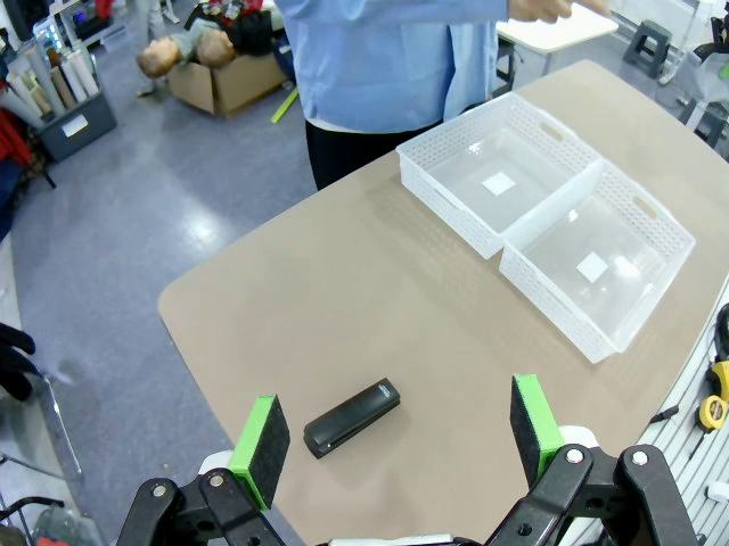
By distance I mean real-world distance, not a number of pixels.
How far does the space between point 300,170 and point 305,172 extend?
0.120 feet

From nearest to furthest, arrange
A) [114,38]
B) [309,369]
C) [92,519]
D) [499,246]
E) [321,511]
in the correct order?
[321,511], [309,369], [499,246], [92,519], [114,38]

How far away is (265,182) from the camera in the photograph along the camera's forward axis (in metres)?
1.910

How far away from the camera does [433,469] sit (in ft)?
1.448

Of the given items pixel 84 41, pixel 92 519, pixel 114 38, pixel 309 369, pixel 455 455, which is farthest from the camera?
pixel 114 38

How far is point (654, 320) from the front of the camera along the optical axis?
1.739ft

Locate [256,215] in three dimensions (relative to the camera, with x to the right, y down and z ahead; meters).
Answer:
(-0.495, -0.289, 1.806)

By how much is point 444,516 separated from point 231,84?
225.5cm

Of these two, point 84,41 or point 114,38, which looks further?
point 114,38

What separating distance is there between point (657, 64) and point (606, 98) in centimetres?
253.7

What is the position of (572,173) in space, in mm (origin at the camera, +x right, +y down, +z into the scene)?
(370, -192, 665)

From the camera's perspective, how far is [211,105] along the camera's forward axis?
2102mm

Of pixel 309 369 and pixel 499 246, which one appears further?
pixel 499 246

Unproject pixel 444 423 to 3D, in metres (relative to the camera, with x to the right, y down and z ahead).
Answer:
(0.094, 0.173, 0.469)

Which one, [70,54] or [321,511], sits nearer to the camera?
[321,511]

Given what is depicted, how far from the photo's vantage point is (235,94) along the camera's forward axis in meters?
2.083

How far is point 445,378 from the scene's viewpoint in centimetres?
49.9

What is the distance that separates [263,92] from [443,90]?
72.29 inches

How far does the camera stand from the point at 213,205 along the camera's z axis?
1849 millimetres

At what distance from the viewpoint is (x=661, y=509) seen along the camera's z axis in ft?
0.219

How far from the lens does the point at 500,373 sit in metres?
0.499

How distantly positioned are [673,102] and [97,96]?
3.937 meters

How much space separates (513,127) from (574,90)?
293 mm
